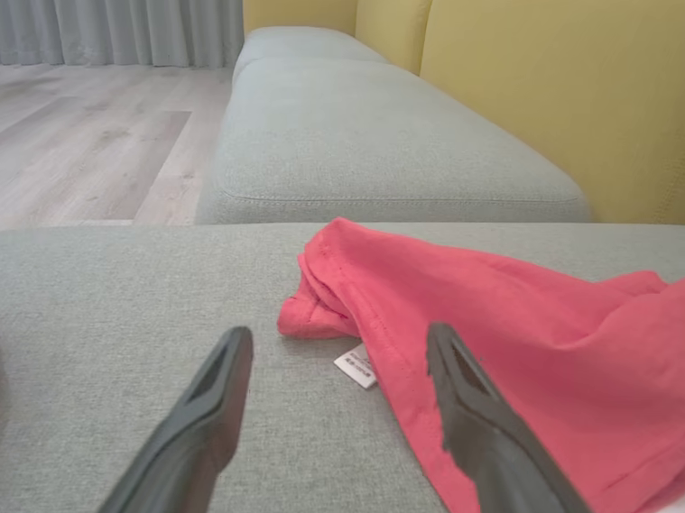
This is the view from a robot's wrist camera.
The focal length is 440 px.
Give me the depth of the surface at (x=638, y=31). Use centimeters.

The camera is separated from the surface at (x=638, y=31) by 63.9 centimeters.

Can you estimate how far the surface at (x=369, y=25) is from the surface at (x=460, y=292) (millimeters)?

Measured point to point, the surface at (x=460, y=292) and the surface at (x=369, y=25) are 2315 millimeters apart.

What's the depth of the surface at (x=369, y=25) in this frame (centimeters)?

Seen from the camera, the surface at (x=369, y=25) lies at a depth of 223.8 centimeters.

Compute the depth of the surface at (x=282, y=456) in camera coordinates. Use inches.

The surface at (x=282, y=456) sits 7.4 inches from the camera.

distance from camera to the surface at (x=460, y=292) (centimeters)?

The range from the camera to the surface at (x=460, y=292) is 22.0 centimeters.

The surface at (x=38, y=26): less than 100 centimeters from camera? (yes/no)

no

